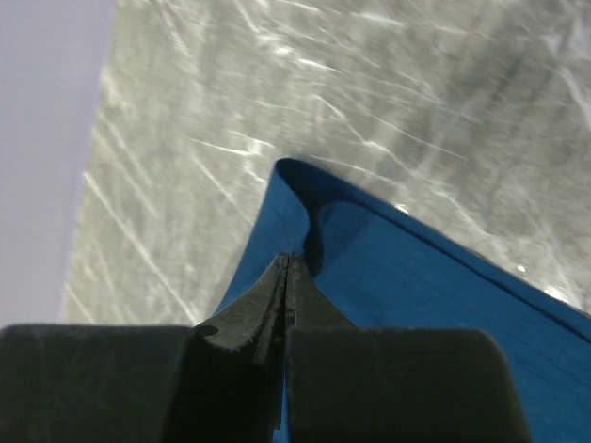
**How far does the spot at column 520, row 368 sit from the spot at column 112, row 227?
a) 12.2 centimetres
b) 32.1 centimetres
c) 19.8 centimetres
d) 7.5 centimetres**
b

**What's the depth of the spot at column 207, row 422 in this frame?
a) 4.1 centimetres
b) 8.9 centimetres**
a

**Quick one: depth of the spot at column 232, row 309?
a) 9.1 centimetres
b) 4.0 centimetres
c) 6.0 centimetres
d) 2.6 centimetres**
a

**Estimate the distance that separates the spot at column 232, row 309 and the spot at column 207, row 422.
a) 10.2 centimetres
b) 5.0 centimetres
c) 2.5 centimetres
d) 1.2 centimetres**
b

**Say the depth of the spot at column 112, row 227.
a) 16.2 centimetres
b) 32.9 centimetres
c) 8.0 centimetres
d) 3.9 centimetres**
b

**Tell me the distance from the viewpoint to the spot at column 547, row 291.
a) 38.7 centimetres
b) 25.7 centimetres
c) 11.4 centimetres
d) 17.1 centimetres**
d

